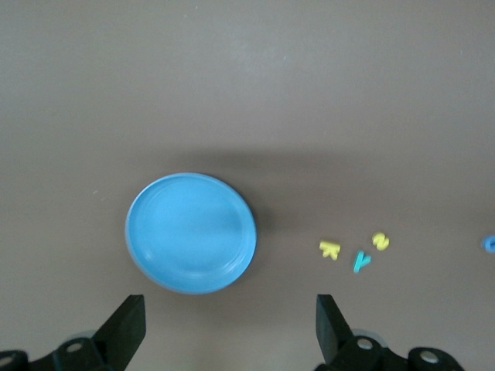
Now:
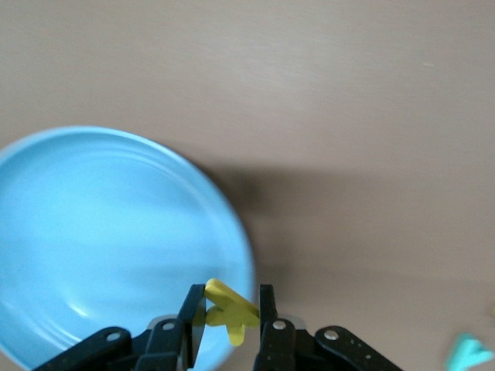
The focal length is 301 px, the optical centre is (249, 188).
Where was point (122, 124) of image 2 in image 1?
[191, 168]
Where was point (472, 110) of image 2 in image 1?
[346, 149]
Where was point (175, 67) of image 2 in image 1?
[213, 141]
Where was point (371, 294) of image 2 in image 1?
[312, 235]
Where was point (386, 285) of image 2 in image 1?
[318, 230]
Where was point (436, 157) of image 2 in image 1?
[333, 170]
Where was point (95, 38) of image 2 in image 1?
[177, 132]
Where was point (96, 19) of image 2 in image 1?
[177, 124]
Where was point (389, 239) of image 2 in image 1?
[317, 209]
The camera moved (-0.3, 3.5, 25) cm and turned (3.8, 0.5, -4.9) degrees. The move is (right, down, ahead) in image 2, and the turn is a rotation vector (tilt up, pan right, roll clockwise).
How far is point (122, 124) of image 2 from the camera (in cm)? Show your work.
Match in image 1: (191, 168)
Lens distortion: small
Corrected for the turn = (191, 168) rotated by (-3.8, -0.5, 4.9) degrees = (190, 183)
Disparity in x = 190 - 122 = 68 px
Pixels from centre = 190 - 249 = -59 px
Depth = (focal length * move right - pixels from centre * move ahead) / disparity = (301 * (-0.3) - (-59) * 25) / 68 = (-90.3 - (-1475)) / 68 = 1384.7 / 68 = 20.4 cm
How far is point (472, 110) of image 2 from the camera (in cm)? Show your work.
Match in image 1: (346, 149)
Lens distortion: small
Corrected for the turn = (346, 149) rotated by (-3.8, -0.5, 4.9) degrees = (345, 177)
Disparity in x = 345 - 472 = -127 px
Pixels from centre = 345 - 249 = 96 px
Depth = (focal length * move right - pixels from centre * move ahead) / disparity = (301 * (-0.3) - 96 * 25) / (-127) = (-90.3 - 2400) / (-127) = -2490.3 / (-127) = 19.6 cm
